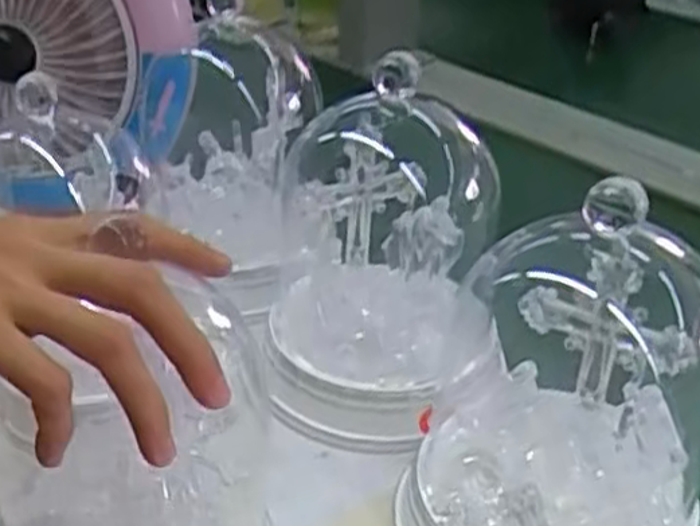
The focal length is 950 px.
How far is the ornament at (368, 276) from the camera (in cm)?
53.8
